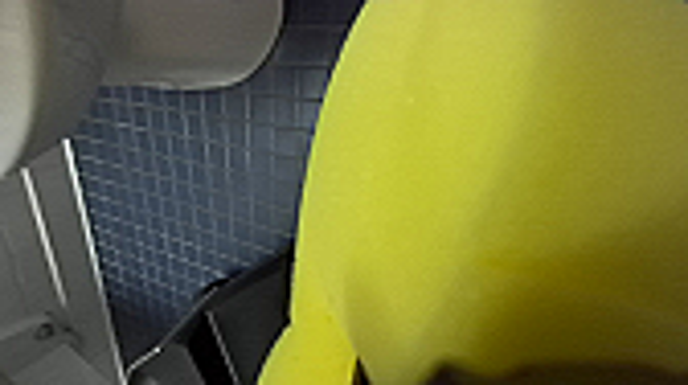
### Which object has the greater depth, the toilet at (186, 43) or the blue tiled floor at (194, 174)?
That would be the blue tiled floor.

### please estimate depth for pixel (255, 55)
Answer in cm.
Roughly 55.6 centimetres from the viewpoint.

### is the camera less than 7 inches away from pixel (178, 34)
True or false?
False

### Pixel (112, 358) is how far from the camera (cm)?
Pixel (112, 358) sits about 119.1 centimetres away.

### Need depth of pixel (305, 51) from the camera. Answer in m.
It's 0.537 metres away.

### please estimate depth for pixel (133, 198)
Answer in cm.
Roughly 86.5 centimetres.

